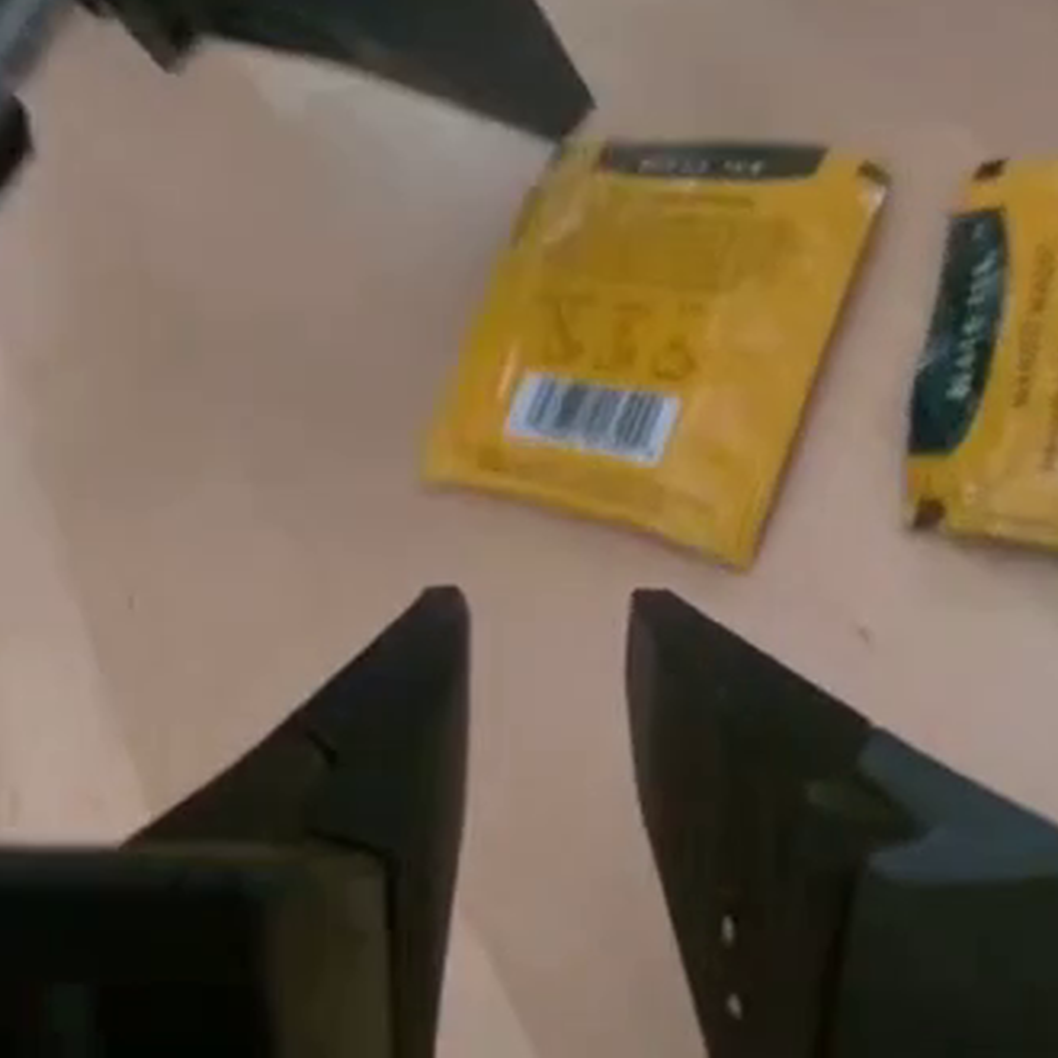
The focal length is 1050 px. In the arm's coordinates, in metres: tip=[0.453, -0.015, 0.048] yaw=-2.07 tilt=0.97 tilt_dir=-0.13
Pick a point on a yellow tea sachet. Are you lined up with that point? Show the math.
Yellow tea sachet: pixel (626, 399)
Spot straight below the gripper: (697, 769)
Error right in the picture: about -0.004 m
Error up in the picture: about 0.062 m
Picture right, in the arm's axes = (cos(yaw), sin(yaw)) = (cos(-2.07), sin(-2.07)) = (-0.479, -0.878)
Picture up, in the arm's axes = (-sin(yaw), cos(yaw)) = (0.878, -0.479)
Move = error right * picture right + error up * picture up = -0.004 * (-0.479, -0.878) + 0.062 * (0.878, -0.479) = (0.056, -0.026) m
New position = tip + move = (0.453, -0.015) + (0.056, -0.026) = (0.509, -0.041) m
Length of the move = sqrt(0.056^2 + (-0.026)^2) = 0.062 m
Lined up (within 0.02 m)? 0.062 >= 0.02, so no
